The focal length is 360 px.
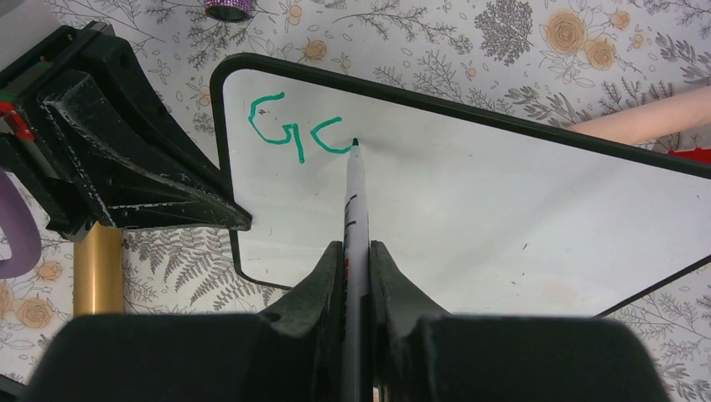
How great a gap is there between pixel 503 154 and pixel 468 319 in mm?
157

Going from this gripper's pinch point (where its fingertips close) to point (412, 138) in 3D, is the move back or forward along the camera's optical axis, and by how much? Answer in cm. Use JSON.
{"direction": "forward", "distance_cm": 2.4}

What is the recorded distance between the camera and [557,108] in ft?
1.139

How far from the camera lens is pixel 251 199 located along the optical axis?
22.3cm

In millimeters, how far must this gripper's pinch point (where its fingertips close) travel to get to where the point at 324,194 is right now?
70

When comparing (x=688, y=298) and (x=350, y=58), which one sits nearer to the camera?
(x=350, y=58)

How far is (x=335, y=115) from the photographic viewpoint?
0.550ft

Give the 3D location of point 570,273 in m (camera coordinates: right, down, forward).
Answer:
(0.147, 0.047, 0.250)

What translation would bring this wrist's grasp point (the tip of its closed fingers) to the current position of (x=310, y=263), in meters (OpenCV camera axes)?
(-0.036, 0.026, 0.127)

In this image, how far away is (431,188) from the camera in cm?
19.8

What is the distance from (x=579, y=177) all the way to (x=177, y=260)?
31.6 centimetres

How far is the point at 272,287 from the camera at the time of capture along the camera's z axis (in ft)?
1.032

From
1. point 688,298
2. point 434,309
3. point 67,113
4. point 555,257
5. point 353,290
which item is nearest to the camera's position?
point 434,309

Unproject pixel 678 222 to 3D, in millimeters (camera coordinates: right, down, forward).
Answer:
(178, 9, 199)

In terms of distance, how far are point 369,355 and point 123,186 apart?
0.610 ft

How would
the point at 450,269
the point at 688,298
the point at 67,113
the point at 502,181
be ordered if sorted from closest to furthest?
1. the point at 67,113
2. the point at 502,181
3. the point at 450,269
4. the point at 688,298

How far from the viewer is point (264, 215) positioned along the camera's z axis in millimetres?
235

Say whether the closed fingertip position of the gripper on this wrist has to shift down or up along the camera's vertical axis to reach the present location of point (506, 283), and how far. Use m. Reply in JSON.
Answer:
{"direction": "down", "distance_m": 0.040}

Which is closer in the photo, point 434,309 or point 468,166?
point 434,309

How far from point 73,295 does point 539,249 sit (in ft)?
1.164

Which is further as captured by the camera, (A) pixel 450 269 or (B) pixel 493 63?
(B) pixel 493 63

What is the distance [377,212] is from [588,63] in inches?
11.21

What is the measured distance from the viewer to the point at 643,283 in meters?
0.250

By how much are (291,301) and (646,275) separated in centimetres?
26.4

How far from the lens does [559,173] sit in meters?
0.181

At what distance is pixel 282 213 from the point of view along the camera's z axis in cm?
23.1

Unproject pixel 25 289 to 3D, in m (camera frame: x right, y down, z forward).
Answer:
(-0.292, 0.074, 0.314)
